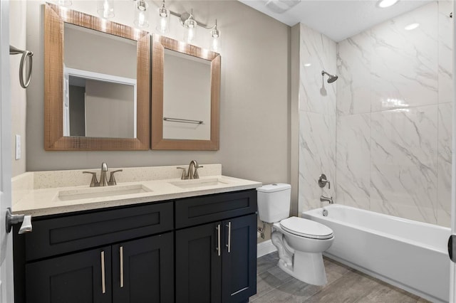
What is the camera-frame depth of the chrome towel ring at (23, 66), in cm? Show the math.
Edges: (24, 50), (22, 88)
Real size across the line of sight ≈ 16.7 cm
Apparent size = √((24 - 22)² + (88 - 50)²) = 38 px
Focal length ≈ 220 px
Depth = focal length × real size / apparent size = 220 × 16.7 / 38 = 96.7 cm
